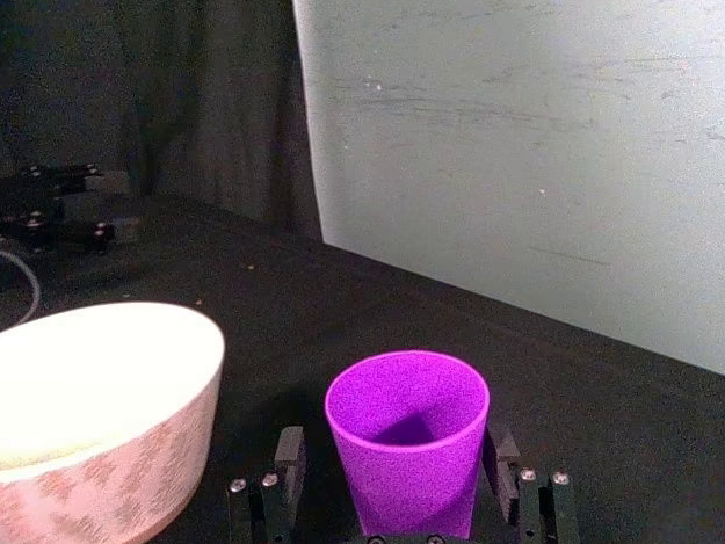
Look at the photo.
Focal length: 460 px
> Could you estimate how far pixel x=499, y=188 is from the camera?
0.719 meters
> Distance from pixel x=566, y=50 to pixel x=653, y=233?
0.266 meters
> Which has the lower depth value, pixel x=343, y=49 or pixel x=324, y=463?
pixel x=324, y=463
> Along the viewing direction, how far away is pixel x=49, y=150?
0.729 meters
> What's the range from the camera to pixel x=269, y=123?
0.892 meters
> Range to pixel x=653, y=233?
0.592 meters
